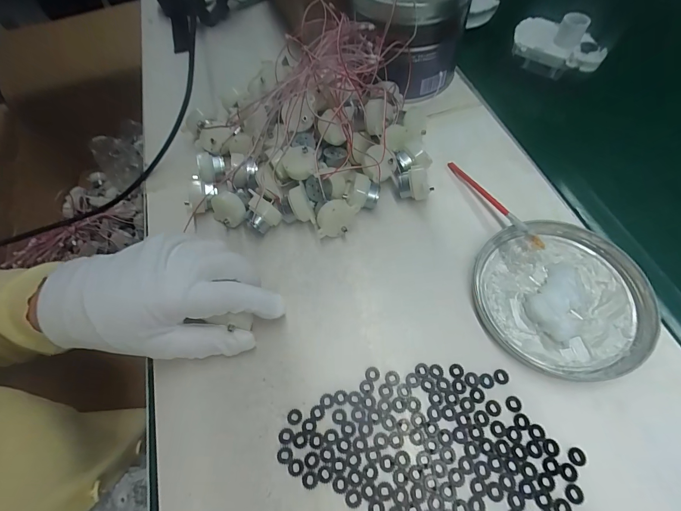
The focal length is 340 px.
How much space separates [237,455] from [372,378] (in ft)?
0.346

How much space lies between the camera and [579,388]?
0.781 feet

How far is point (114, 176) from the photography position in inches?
22.03

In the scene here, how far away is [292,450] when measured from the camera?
0.753 feet

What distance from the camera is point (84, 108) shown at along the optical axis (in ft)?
1.826

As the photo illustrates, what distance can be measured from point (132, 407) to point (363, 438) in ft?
0.877

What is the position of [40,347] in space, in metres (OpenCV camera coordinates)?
(-0.226, 0.069, 0.253)

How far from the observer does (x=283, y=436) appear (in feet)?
0.766

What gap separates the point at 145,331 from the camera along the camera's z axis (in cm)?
22.6

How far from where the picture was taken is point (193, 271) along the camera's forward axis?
23.9 centimetres

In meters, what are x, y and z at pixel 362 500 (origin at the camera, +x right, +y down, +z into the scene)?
(0.014, 0.157, 0.214)

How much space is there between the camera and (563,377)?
0.243 meters

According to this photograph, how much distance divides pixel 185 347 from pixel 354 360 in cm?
12.4

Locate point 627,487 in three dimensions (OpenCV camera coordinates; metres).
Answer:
(0.181, 0.146, 0.211)

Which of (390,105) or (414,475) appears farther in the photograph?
(390,105)

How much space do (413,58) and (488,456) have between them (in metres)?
0.365

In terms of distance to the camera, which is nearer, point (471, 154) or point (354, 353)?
point (354, 353)

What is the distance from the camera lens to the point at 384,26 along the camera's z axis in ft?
1.061

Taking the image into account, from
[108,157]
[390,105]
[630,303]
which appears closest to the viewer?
[630,303]

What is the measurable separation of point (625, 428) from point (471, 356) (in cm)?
10.3

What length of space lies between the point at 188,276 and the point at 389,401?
0.169m

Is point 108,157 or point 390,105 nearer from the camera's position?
point 390,105

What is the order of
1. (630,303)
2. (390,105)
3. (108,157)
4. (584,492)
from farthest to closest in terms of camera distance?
(108,157)
(390,105)
(630,303)
(584,492)
